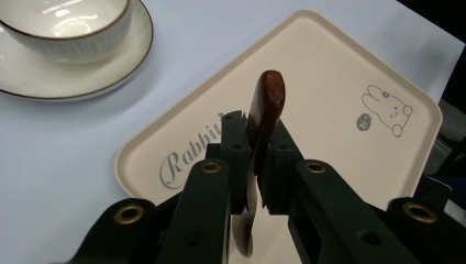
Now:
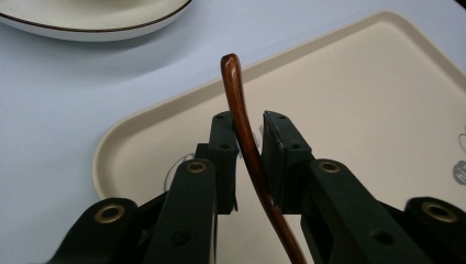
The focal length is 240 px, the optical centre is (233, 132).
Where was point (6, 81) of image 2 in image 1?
[46, 134]
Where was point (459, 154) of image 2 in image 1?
[362, 108]
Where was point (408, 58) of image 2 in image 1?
[322, 43]
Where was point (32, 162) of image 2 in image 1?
[79, 179]
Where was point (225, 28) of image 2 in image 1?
[179, 57]
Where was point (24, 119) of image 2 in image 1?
[66, 155]
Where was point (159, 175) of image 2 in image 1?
[157, 169]
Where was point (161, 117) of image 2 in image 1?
[148, 133]
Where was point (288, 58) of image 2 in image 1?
[227, 70]
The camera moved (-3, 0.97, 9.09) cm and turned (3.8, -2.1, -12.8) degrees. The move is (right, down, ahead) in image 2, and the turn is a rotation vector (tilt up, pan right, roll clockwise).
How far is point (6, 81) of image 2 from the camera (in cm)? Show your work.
Same point in image 1: (46, 134)
Lens distortion: small
Corrected for the turn = (46, 134) rotated by (-3.8, 2.1, 12.8) degrees = (62, 110)
Shift in x = 62 - 6 = 56 px
Pixels from centre = 62 - 233 = -171 px
Depth = (focal length * move right - pixels from centre * move ahead) / shift = (240 * (-3) - (-171) * 9.09) / 56 = (-720 - (-1554.39)) / 56 = 834.39 / 56 = 14.9 cm
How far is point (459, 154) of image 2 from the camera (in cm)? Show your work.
Same point in image 1: (362, 108)
Lens distortion: small
Corrected for the turn = (362, 108) rotated by (-3.8, 2.1, 12.8) degrees = (374, 154)
Shift in x = 374 - 459 = -85 px
Pixels from centre = 374 - 233 = 141 px
Depth = (focal length * move right - pixels from centre * move ahead) / shift = (240 * (-3) - 141 * 9.09) / (-85) = (-720 - 1281.69) / (-85) = -2001.69 / (-85) = 23.5 cm
